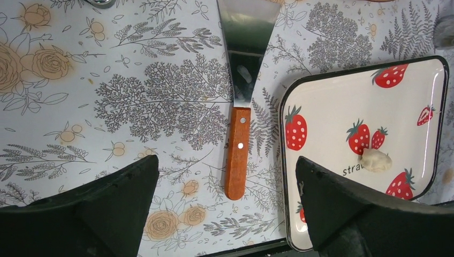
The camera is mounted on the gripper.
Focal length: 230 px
Right now, the wooden handle located at (240, 123) is 12.6 centimetres from the gripper tips.
Right now, the dough located at (376, 160) is 31.2 centimetres from the gripper tips.
Right now, the strawberry tray located at (369, 107) is 31.6 centimetres from the gripper tips.
